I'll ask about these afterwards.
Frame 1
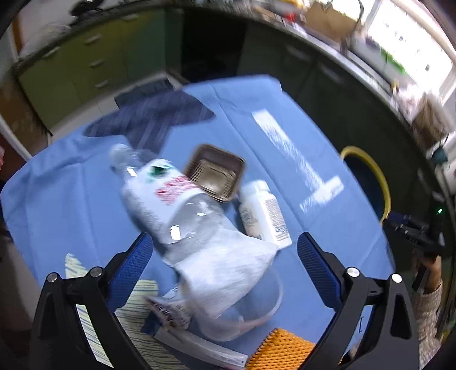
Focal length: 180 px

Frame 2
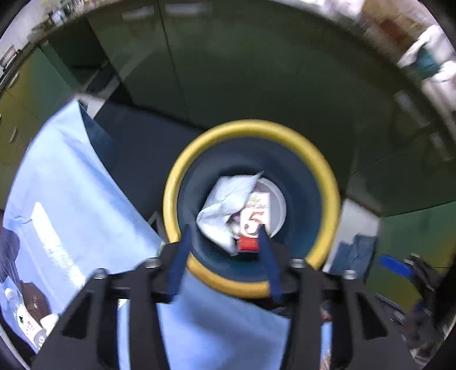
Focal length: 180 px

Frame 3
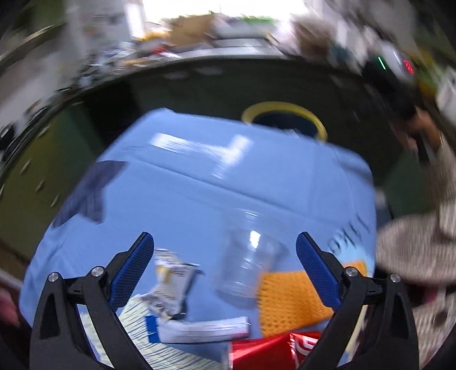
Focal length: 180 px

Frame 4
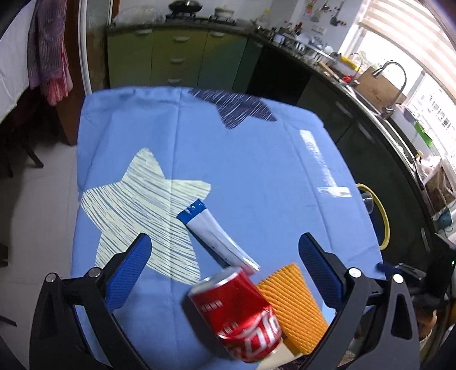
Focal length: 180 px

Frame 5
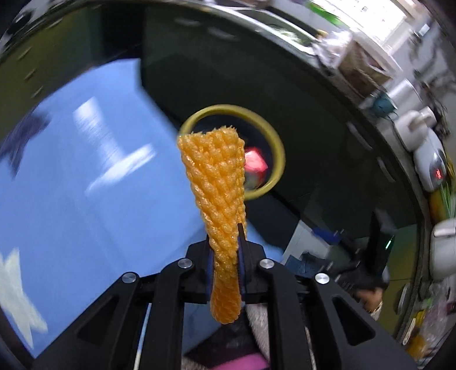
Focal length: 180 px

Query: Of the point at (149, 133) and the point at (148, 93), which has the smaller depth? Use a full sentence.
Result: For the point at (149, 133) versus the point at (148, 93), closer to the camera is the point at (149, 133).
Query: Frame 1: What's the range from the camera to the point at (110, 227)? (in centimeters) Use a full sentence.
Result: The distance between the lens and the point at (110, 227) is 19.6 cm.
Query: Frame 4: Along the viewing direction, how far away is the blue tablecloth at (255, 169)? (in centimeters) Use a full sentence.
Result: The blue tablecloth at (255, 169) lies at roughly 32.6 cm from the camera.
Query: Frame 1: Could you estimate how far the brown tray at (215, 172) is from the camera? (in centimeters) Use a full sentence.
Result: From the lens, the brown tray at (215, 172) is about 24.3 cm away.
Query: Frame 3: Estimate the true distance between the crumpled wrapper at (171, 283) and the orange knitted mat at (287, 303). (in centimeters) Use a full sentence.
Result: The crumpled wrapper at (171, 283) and the orange knitted mat at (287, 303) sit about 13.4 cm from each other.
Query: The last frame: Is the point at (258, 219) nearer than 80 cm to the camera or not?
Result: no
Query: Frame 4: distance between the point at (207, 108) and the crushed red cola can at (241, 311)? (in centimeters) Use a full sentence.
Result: The distance separating the point at (207, 108) and the crushed red cola can at (241, 311) is roughly 39.3 cm.
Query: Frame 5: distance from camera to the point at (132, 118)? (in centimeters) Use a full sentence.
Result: Measured from the camera, the point at (132, 118) is 27.4 cm away.
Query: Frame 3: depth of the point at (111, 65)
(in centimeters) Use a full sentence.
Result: The distance from the camera to the point at (111, 65) is 90.4 cm.
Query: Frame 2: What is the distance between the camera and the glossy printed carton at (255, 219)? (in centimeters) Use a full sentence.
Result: The glossy printed carton at (255, 219) appears at a camera distance of 31.6 cm.
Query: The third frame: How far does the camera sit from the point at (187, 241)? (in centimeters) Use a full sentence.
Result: The point at (187, 241) has a depth from the camera of 23.9 cm.
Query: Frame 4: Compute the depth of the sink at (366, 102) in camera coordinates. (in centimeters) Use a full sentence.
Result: Seen from the camera, the sink at (366, 102) lies at a depth of 88.2 cm.
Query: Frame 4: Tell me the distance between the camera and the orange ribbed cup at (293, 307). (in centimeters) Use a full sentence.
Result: Seen from the camera, the orange ribbed cup at (293, 307) lies at a depth of 18.0 cm.
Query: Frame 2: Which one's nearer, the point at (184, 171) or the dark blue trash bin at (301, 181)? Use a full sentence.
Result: The nearer to the camera, of the point at (184, 171) and the dark blue trash bin at (301, 181), is the point at (184, 171).
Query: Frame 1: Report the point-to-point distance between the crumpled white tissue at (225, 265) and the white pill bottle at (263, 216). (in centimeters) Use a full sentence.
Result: In the real scene, the crumpled white tissue at (225, 265) and the white pill bottle at (263, 216) are separated by 7.6 cm, point to point.
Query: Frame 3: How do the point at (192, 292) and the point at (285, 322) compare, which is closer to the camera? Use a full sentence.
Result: From the camera's viewpoint, the closer of the point at (192, 292) and the point at (285, 322) is the point at (285, 322).
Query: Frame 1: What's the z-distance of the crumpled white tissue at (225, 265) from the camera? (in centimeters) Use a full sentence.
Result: Along the camera's viewing axis, the crumpled white tissue at (225, 265) is 14.0 cm out.
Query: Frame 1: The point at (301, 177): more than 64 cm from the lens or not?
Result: no
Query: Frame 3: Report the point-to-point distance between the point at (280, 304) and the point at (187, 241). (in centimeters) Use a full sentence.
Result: The estimated distance from the point at (187, 241) to the point at (280, 304) is 14.9 cm.
